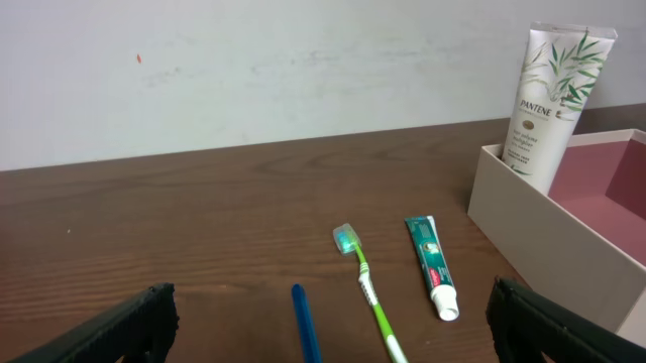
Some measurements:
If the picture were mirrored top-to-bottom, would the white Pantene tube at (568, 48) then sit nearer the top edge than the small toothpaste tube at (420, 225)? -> No.
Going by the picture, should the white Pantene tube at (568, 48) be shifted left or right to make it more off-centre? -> Right.
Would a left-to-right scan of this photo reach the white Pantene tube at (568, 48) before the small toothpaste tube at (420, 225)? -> No.
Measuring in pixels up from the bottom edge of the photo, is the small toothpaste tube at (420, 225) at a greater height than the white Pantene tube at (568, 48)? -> No.
